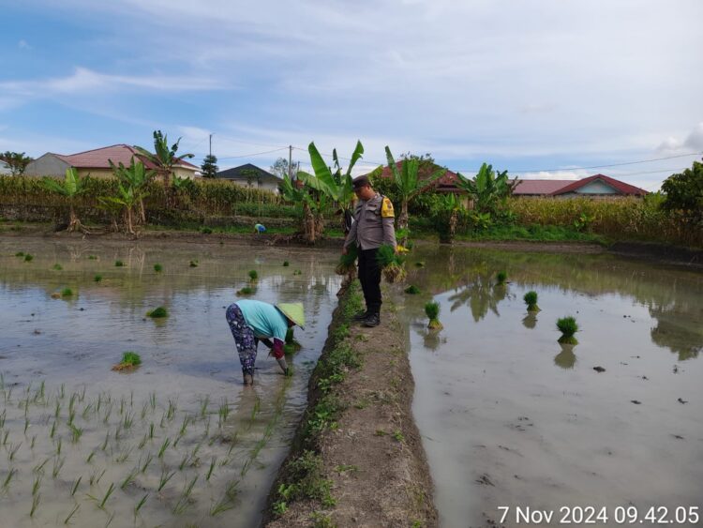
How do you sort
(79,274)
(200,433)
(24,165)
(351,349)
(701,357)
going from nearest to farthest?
1. (200,433)
2. (351,349)
3. (701,357)
4. (79,274)
5. (24,165)

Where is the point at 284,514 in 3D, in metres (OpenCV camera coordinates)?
(-0.31, 1.14, 2.54)

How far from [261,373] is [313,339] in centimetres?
167

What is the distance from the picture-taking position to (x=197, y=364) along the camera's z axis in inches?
221

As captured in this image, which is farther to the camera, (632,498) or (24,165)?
(24,165)

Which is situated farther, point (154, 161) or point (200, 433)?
point (154, 161)

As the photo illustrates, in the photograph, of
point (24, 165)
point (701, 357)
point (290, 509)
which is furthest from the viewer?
point (24, 165)

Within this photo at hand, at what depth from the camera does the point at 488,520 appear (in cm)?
297

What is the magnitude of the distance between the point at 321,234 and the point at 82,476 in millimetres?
19009

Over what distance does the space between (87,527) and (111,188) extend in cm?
2621

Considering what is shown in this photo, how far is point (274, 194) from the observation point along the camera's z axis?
105 feet

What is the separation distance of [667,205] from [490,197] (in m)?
8.42

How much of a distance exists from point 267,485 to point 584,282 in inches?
464

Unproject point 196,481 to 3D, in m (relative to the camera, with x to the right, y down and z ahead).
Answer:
(-0.90, 1.26, 3.23)

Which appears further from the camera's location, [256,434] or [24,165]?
[24,165]

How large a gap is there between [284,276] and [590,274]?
27.5ft

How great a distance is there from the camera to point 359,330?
6.03 metres

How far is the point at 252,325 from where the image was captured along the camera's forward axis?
4973 mm

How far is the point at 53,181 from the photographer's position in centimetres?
2414

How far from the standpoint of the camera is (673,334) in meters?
7.69

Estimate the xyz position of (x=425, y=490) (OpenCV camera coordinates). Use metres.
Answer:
(0.40, 1.22, 3.01)

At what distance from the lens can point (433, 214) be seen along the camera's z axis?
85.2 ft

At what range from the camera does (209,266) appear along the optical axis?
1466 centimetres
